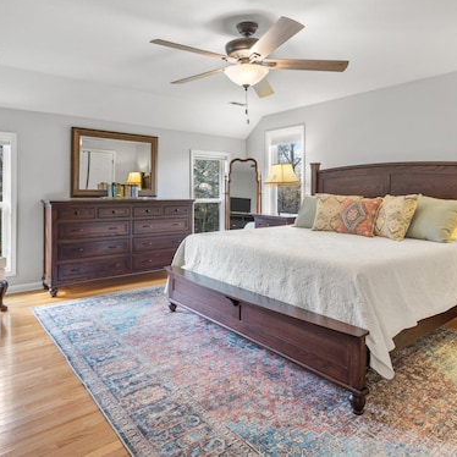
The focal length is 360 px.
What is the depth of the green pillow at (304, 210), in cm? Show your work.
Edges: (310, 195), (302, 228)
Physical span ≈ 38.3 cm
Apparent span = sqrt((310 - 302)^2 + (228 - 195)^2) = 34 px
Depth = focal length * physical span / apparent span = 360 * 38.3 / 34 = 405.5 cm
